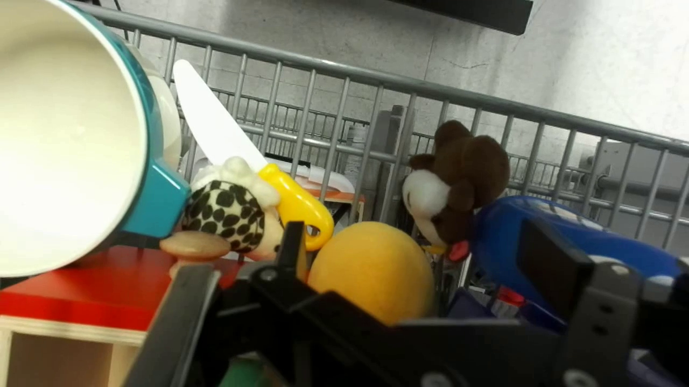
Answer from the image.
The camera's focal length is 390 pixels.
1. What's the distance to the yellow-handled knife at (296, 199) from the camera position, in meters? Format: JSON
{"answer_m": 0.223}
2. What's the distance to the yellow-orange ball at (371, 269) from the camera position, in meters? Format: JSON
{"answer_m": 0.195}
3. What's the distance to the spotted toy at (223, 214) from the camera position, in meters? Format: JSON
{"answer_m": 0.207}
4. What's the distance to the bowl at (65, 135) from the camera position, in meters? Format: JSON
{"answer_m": 0.206}
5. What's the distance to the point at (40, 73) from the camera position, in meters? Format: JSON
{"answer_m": 0.194}
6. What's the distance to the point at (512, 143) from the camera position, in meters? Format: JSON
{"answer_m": 0.981}
